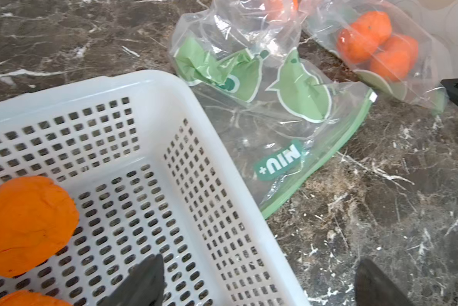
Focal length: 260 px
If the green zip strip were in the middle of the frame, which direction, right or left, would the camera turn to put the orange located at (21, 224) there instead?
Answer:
Left.
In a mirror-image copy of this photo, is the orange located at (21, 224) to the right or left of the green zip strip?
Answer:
Right.
